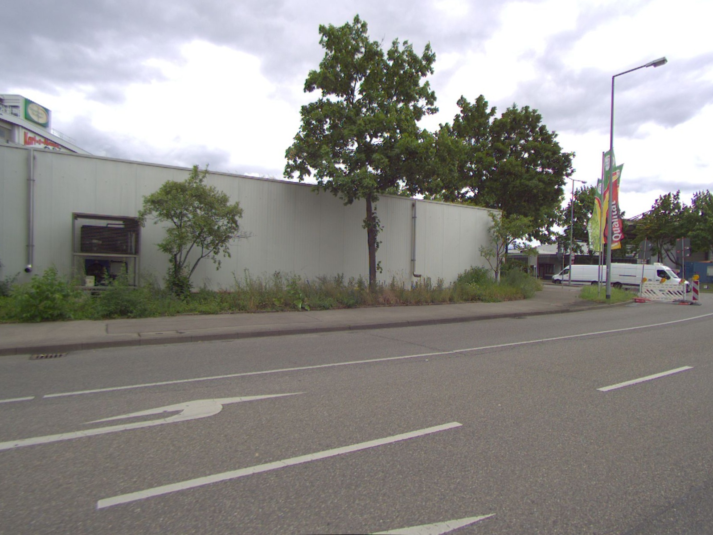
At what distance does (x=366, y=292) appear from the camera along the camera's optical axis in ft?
51.5

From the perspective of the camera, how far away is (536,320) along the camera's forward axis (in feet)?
45.1

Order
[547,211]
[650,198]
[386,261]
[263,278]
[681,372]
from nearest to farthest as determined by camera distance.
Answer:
[681,372]
[263,278]
[386,261]
[547,211]
[650,198]

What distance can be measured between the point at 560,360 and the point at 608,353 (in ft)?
4.56

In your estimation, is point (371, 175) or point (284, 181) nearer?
point (371, 175)

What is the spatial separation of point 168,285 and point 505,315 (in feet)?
36.1

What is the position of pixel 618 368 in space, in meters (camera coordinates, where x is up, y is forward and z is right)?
(-1.57, 7.09, 4.24)

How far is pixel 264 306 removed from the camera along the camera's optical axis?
526 inches

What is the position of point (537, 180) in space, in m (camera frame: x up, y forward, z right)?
(4.52, 23.87, 9.81)

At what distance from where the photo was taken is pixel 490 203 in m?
27.4

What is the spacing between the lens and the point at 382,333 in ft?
34.3

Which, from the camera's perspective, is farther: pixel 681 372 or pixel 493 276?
pixel 493 276

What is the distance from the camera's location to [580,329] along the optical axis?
38.9ft

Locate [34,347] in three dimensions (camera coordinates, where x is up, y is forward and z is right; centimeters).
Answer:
(-140, 802, -590)

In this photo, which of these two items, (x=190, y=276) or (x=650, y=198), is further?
(x=650, y=198)

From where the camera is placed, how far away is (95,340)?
855 cm

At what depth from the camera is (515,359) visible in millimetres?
7649

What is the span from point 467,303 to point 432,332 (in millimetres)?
6500

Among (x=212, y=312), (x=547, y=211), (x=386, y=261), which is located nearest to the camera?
(x=212, y=312)

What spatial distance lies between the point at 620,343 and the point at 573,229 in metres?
58.9

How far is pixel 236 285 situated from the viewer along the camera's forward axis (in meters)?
16.5

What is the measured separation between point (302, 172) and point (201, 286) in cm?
517

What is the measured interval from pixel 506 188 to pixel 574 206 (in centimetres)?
4362
